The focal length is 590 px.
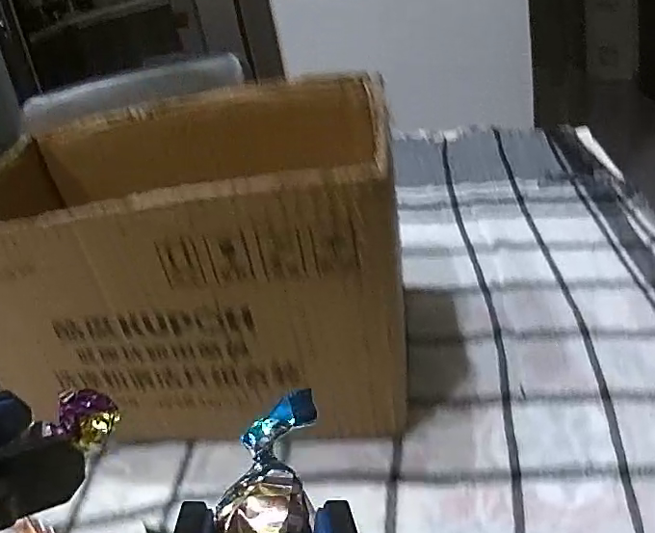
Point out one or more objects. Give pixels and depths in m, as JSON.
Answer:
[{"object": "purple candy", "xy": [87, 418], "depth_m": 0.143}]

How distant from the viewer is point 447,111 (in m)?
1.399

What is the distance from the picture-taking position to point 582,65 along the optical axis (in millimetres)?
3099

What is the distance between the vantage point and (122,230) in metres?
0.232

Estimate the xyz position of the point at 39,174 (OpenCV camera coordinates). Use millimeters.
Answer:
(-191, -67, 365)

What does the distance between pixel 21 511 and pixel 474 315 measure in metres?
0.309

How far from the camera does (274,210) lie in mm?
223

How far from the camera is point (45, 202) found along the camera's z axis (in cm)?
37.1

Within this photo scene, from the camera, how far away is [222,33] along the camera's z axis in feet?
4.878

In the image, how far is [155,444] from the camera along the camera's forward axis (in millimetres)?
315

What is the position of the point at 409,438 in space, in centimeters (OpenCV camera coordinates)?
(4.4, 8.7, 29.7)

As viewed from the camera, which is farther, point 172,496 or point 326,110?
point 326,110

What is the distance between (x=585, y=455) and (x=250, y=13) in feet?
4.202

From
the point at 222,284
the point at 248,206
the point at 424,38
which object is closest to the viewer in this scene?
the point at 248,206

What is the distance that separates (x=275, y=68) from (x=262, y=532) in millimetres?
1382

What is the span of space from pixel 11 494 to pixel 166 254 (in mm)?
139

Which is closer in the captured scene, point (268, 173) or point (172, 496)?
point (172, 496)

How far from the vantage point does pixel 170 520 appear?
0.883 feet
